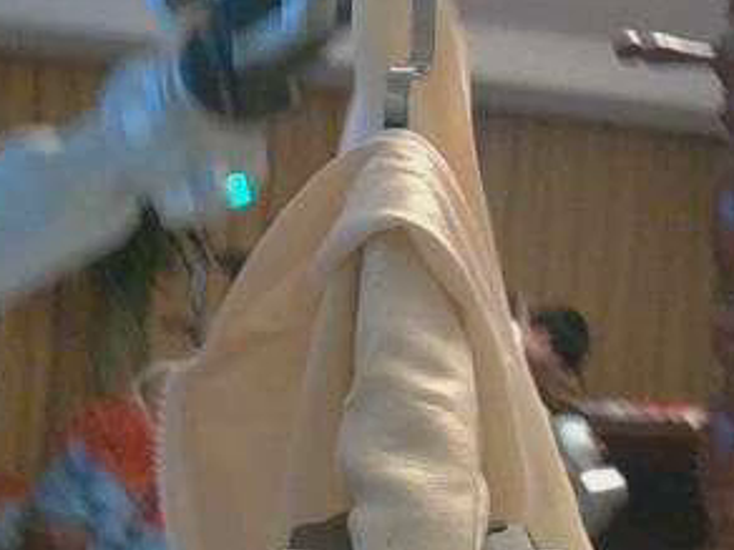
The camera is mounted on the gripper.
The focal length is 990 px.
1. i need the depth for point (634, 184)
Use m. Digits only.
5.51
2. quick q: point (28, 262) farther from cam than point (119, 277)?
No
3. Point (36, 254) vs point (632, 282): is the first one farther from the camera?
No
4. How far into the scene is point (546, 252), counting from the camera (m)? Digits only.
5.42
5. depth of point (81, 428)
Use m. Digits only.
3.98
